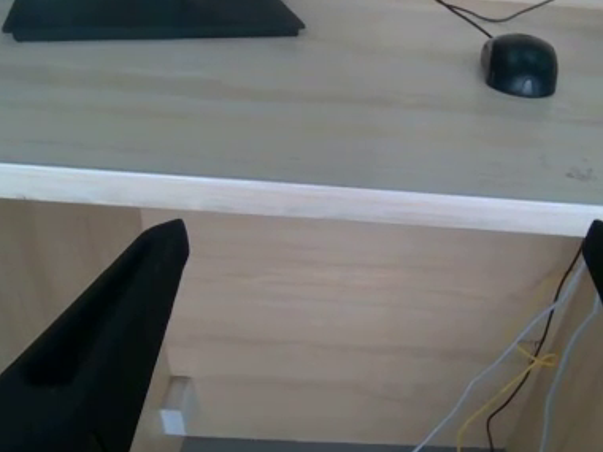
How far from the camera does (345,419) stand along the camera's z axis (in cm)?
108.0

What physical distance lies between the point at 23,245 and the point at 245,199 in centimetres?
35.9

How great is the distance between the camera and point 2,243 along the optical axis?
480 mm

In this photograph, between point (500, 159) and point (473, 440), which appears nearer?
point (500, 159)

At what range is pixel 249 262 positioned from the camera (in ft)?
2.781

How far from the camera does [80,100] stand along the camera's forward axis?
1.028 feet

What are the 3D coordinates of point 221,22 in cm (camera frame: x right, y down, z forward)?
(-6.4, -16.2, 42.6)

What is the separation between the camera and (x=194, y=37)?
1.386ft

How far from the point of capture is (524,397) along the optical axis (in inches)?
37.88

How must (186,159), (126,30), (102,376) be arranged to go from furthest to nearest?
(126,30)
(186,159)
(102,376)

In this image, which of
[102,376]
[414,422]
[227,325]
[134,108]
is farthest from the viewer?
[414,422]

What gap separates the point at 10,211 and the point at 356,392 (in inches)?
29.25

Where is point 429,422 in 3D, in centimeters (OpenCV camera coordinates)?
(27.2, 42.4, 106.2)

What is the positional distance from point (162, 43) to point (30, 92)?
12.2cm

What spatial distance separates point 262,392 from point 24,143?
0.881 m

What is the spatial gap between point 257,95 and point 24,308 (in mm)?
344

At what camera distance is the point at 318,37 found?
0.437 metres

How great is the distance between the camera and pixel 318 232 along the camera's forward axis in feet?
2.640

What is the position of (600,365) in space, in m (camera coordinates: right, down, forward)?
(0.459, 0.215, 0.738)

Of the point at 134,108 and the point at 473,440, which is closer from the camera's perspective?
the point at 134,108

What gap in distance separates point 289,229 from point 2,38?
472mm

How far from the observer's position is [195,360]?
100.8cm
